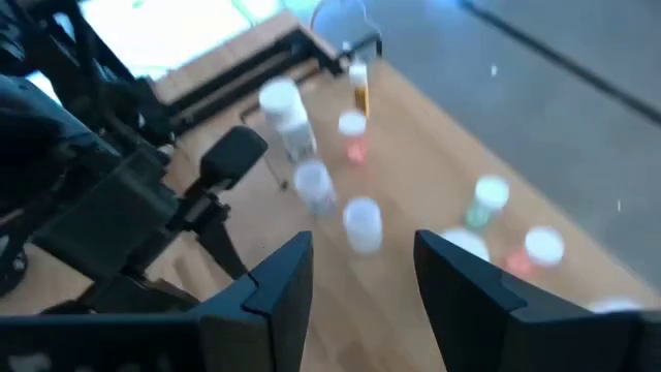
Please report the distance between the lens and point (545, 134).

1.45 m

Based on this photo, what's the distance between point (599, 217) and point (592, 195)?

0.09 m

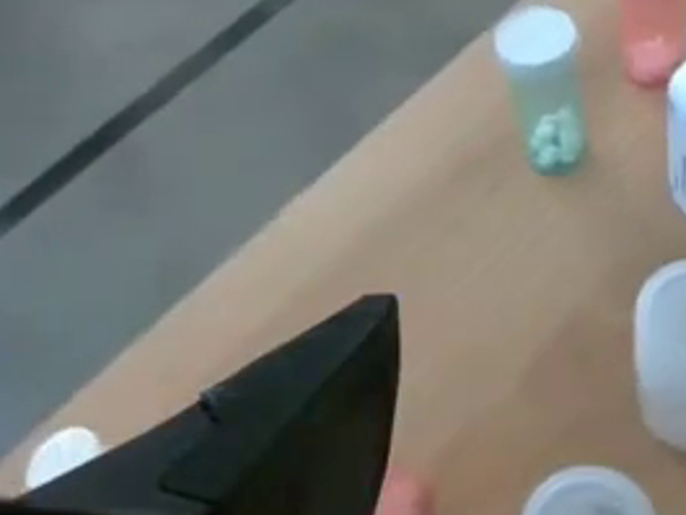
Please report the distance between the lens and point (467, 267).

0.30 m

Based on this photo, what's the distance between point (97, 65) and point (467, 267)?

1.87 m

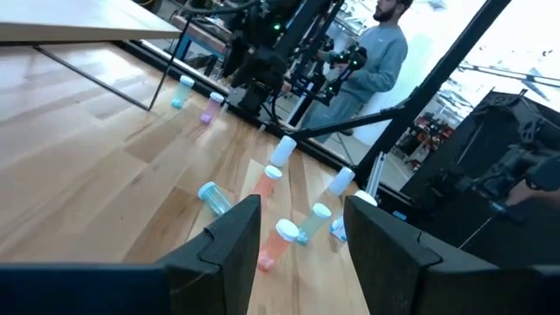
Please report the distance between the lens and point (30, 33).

0.19 m

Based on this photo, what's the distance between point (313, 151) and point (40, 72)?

0.58 m

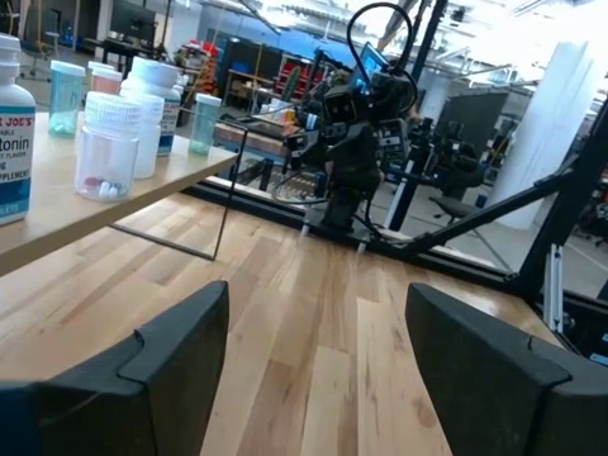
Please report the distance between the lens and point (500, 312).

0.66 m

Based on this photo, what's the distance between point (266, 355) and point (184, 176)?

0.19 m

